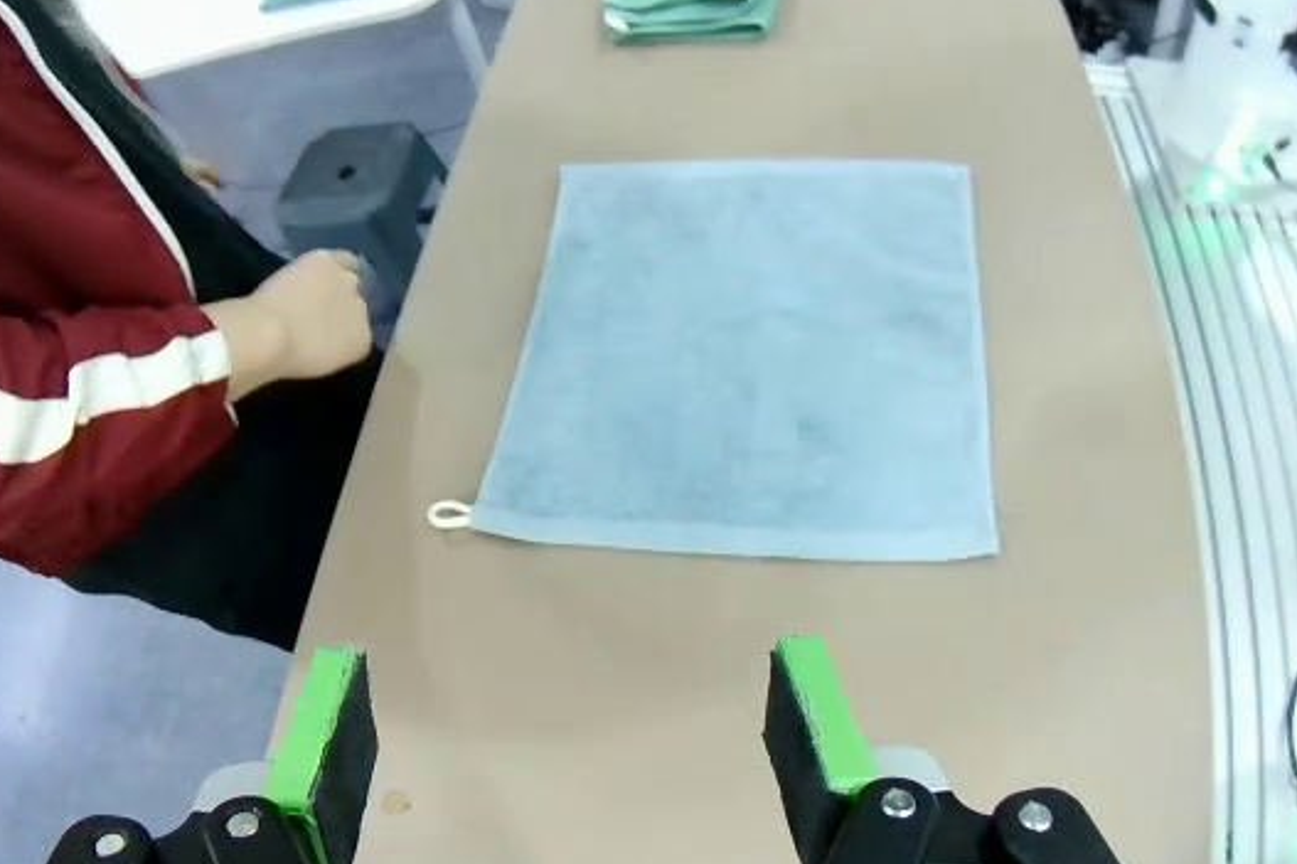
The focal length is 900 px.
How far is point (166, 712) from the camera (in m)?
1.60
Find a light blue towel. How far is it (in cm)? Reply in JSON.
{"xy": [751, 382], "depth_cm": 61.1}
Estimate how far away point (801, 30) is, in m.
0.80
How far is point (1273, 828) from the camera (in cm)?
47.1
